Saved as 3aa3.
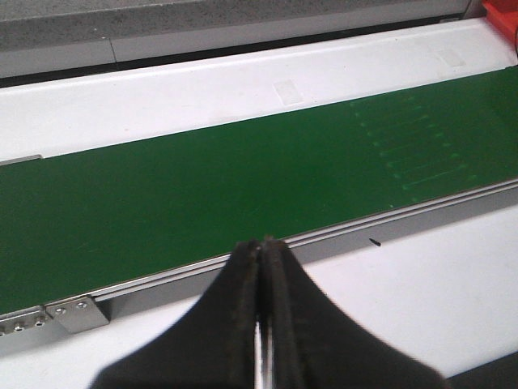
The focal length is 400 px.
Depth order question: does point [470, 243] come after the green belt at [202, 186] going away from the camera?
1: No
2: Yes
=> 2
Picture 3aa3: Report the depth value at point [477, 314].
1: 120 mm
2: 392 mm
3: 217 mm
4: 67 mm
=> 2
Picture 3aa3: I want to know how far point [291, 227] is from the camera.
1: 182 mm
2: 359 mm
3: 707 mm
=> 2
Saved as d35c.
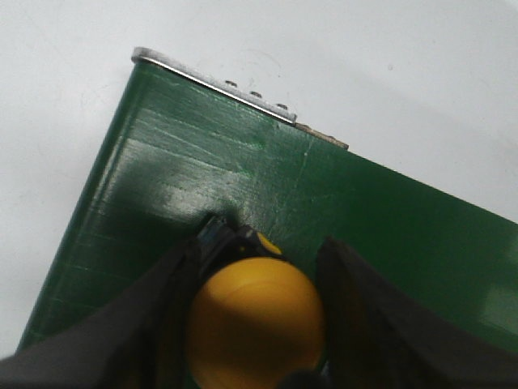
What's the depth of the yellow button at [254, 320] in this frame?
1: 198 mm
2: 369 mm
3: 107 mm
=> 3
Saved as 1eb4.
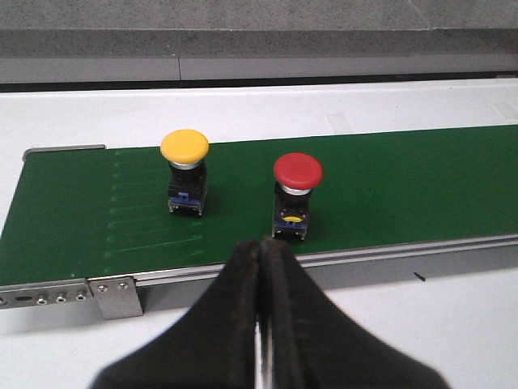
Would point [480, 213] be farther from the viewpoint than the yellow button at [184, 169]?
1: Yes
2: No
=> 1
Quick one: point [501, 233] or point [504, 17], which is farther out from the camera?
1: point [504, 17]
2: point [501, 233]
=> 1
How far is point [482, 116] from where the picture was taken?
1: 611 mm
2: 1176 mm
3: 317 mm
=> 1
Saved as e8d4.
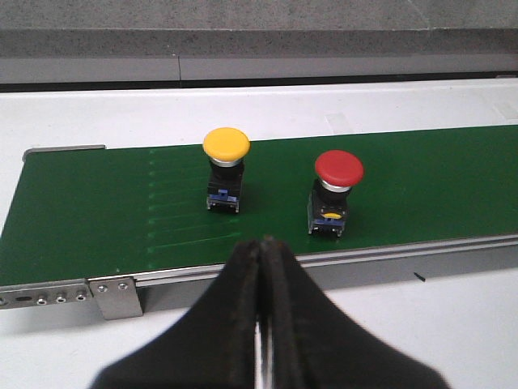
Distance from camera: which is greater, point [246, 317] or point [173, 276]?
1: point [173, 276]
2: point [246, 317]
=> 1
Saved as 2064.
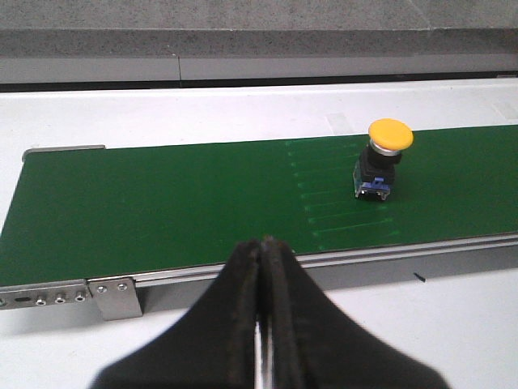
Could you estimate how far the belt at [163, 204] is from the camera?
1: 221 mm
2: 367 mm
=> 2
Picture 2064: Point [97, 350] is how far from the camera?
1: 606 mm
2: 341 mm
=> 2
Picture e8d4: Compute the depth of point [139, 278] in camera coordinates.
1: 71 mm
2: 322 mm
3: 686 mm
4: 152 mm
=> 2
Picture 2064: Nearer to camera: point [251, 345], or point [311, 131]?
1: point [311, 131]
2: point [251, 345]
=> 2
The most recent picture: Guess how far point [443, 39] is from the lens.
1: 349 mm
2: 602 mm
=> 2
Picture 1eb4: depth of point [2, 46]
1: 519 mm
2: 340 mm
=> 1
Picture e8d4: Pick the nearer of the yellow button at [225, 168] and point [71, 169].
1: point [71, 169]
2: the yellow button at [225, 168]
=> 2
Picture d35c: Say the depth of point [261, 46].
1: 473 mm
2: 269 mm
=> 2
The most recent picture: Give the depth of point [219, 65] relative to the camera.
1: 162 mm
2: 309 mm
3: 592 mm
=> 3
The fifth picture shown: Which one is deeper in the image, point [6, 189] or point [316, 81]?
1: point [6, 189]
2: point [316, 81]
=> 2
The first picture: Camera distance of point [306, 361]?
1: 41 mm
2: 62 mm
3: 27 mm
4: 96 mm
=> 2
